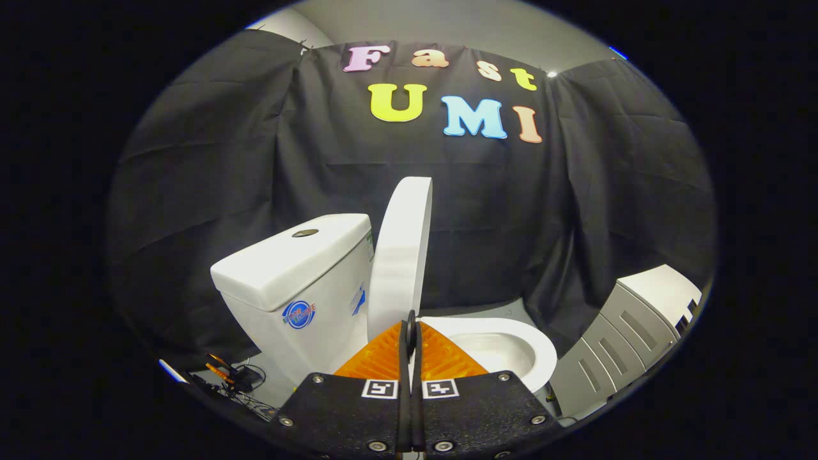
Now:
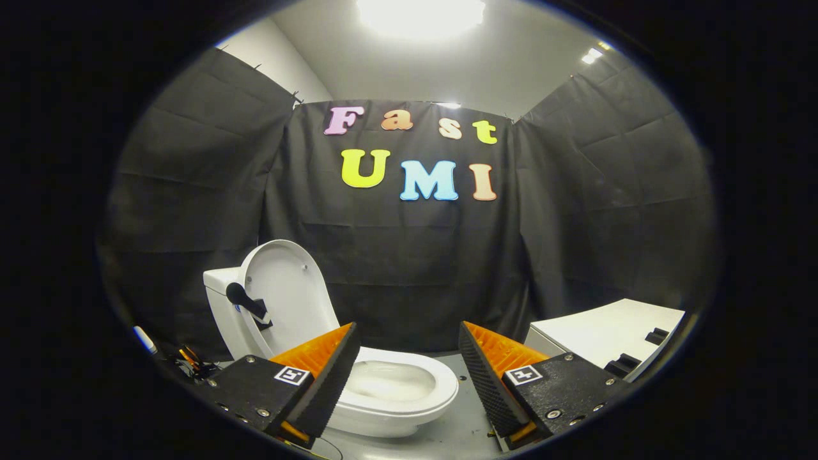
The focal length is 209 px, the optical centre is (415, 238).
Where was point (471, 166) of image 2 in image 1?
[516, 108]
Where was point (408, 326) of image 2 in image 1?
[454, 275]
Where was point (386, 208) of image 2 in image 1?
[428, 144]
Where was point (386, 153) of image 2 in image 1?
[422, 88]
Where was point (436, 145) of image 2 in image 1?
[476, 84]
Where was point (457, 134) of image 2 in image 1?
[497, 77]
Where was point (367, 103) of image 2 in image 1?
[392, 42]
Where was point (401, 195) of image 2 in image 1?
[445, 130]
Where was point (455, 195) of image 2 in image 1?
[503, 134]
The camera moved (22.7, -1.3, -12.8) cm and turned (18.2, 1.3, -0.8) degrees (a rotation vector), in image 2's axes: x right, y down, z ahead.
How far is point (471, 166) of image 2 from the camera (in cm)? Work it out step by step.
Match in image 1: (516, 108)
Lens distortion: too large to triangulate
Estimated depth ≈ 136.1 cm
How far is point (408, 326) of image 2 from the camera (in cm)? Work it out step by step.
Match in image 1: (454, 275)
Lens distortion: too large to triangulate
Estimated depth ≈ 113.4 cm
